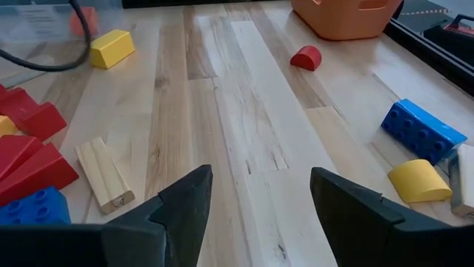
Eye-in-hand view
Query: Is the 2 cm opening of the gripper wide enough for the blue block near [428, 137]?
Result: no
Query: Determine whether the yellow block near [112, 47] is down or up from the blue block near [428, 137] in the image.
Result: up
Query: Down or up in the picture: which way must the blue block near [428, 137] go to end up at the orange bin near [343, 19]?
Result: up
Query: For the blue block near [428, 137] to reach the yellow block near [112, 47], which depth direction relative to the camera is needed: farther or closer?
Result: farther
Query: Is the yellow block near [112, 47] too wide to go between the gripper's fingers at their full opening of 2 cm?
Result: yes
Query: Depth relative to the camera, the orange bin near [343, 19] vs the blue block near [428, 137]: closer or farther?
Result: farther
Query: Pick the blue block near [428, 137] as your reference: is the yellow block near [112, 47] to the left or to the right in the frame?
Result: left
